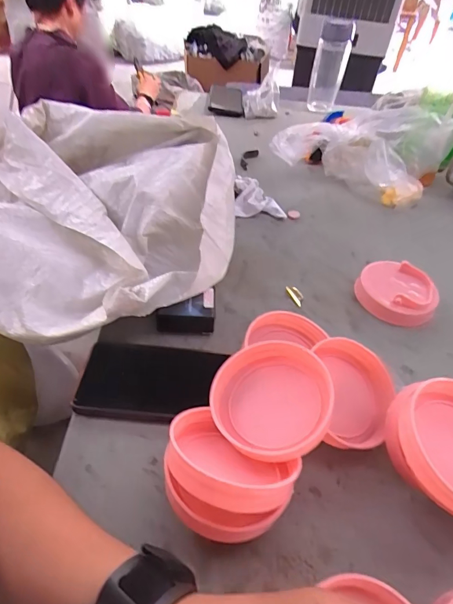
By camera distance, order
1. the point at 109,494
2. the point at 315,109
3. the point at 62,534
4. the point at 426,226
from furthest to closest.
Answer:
the point at 315,109
the point at 426,226
the point at 109,494
the point at 62,534

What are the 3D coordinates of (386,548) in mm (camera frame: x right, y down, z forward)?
(124, 191, 300)

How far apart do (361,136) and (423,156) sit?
0.11 m

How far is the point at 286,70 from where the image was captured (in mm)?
2405

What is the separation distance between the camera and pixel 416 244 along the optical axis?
0.60 meters

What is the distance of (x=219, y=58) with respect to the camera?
240.2cm

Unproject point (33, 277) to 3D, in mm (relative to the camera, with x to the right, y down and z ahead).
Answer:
(-220, -28, 442)

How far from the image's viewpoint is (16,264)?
1.470 feet

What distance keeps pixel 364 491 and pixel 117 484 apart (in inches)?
8.01

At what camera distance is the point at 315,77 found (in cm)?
90.9

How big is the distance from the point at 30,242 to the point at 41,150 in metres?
0.18

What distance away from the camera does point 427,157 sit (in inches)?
25.18

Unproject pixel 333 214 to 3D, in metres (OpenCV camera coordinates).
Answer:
(0.172, -0.141, 0.621)

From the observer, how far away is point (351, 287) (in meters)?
0.50

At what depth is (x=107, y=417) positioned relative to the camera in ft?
1.14

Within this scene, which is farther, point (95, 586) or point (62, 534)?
point (62, 534)

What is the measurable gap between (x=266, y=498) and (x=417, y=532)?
15.1 cm

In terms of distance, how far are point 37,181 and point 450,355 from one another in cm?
57.5

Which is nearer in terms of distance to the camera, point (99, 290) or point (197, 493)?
point (197, 493)

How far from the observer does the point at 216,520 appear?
256mm

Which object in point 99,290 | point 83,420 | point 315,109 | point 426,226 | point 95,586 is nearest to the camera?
point 95,586

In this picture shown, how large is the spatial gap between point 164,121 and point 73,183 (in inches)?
7.75

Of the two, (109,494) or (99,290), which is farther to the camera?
(99,290)
